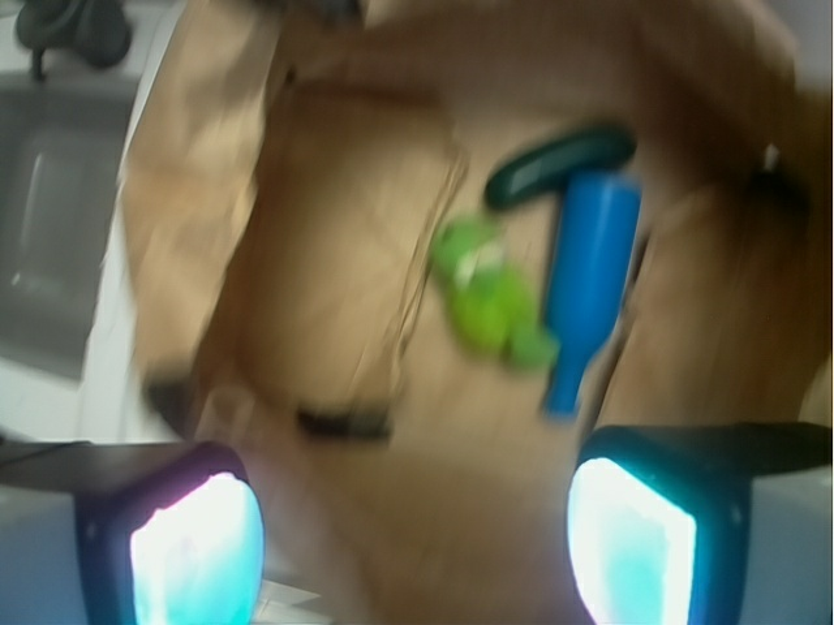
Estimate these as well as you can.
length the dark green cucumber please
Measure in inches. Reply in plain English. Approximately 2.8 inches.
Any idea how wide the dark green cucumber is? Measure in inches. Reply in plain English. It's about 0.9 inches across.
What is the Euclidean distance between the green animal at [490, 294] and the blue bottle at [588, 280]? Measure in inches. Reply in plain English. roughly 1.7 inches
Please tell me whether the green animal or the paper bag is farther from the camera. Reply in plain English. The paper bag is more distant.
